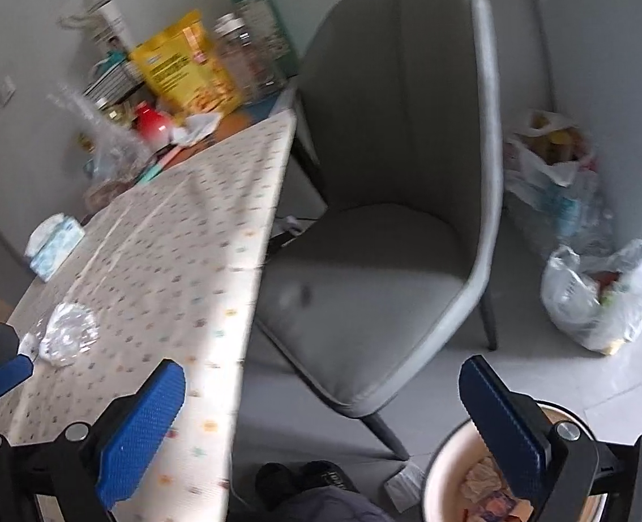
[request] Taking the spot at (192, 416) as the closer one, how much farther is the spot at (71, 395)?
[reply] Around 6.0 cm.
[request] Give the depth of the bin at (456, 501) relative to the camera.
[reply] Around 48.4 cm.
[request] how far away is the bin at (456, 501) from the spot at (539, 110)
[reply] Around 105.6 cm.
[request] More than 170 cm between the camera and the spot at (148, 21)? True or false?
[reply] False.
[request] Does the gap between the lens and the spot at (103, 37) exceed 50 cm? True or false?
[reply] True.
